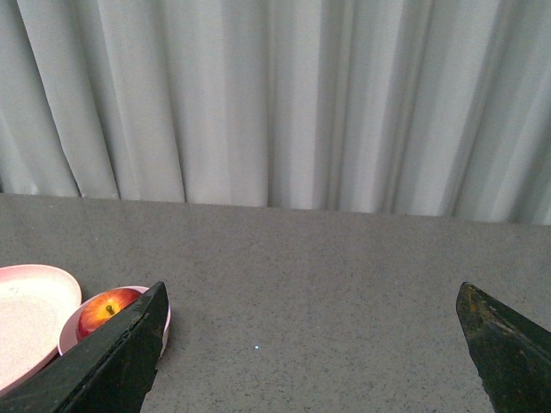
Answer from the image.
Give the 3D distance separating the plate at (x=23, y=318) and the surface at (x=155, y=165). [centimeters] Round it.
Around 34cm.
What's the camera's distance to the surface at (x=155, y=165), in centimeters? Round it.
It's about 70cm away.
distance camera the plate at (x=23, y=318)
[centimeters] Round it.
Approximately 47cm.
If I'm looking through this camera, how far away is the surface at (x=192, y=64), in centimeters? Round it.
Looks like 61cm.
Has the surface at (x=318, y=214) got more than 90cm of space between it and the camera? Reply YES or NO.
NO
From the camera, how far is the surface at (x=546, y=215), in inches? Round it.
It's about 27in away.
